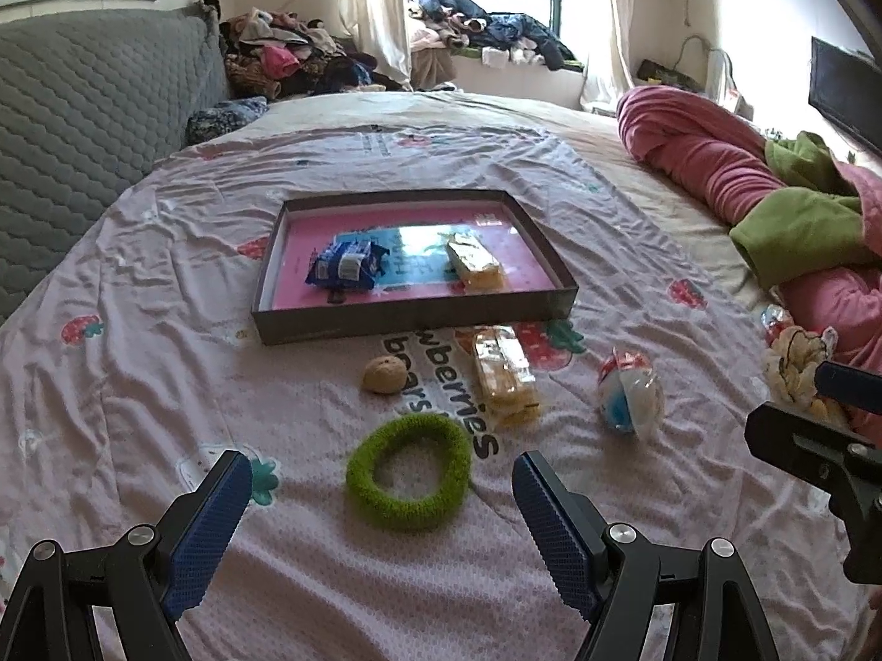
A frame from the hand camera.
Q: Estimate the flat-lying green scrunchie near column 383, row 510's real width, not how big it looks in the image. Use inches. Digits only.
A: 2.8
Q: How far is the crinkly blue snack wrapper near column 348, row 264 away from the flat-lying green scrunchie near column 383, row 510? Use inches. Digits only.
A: 9.4
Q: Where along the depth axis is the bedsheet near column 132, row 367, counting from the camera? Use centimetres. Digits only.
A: 29.6
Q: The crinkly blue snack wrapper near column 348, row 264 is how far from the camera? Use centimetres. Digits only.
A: 36.1
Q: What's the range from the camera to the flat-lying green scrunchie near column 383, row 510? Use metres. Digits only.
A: 0.199
